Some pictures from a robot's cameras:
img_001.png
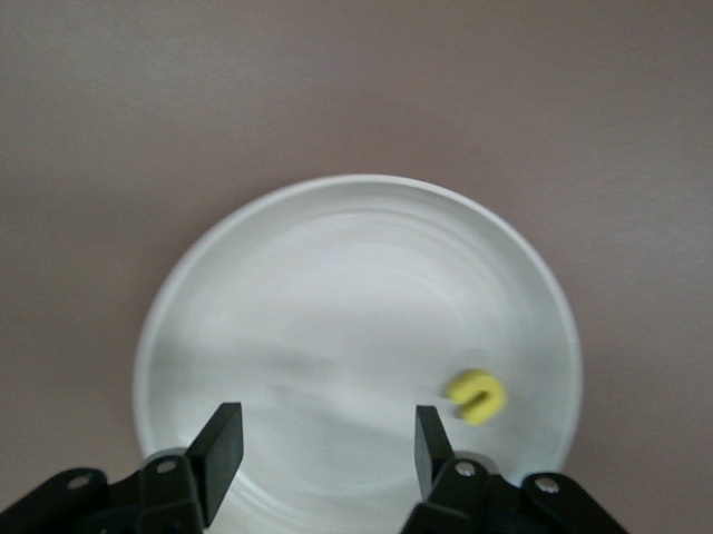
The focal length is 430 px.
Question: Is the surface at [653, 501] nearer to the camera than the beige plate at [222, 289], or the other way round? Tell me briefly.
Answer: The beige plate at [222, 289] is the nearer one.

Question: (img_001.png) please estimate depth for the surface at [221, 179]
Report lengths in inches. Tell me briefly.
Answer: Estimated at 8 inches.

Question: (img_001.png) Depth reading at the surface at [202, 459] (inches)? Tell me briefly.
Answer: It's 5 inches away.

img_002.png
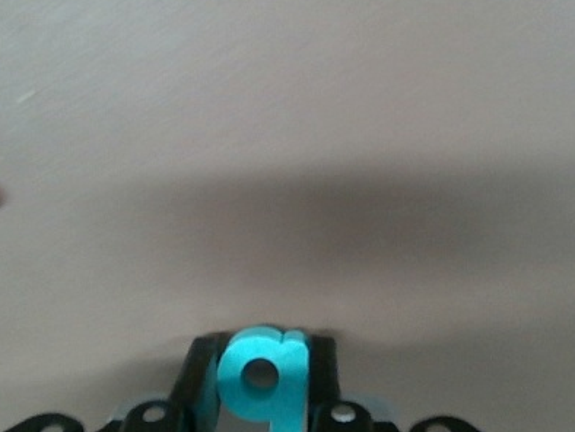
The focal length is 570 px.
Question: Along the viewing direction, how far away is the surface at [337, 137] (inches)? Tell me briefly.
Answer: About 6 inches.

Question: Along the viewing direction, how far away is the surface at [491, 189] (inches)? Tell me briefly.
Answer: Close to 6 inches.

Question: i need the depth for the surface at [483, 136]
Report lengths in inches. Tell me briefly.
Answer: Close to 6 inches.

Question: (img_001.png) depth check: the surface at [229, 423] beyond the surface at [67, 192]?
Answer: no

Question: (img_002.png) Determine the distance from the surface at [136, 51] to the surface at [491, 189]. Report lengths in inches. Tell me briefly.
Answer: roughly 4 inches

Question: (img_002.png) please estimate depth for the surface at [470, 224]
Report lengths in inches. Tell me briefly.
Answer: 7 inches, roughly.

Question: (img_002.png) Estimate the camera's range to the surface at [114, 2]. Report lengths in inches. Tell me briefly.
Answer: Roughly 6 inches.

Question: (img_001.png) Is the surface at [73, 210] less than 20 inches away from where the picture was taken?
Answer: yes

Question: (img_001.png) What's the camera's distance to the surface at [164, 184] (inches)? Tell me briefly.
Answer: About 8 inches.

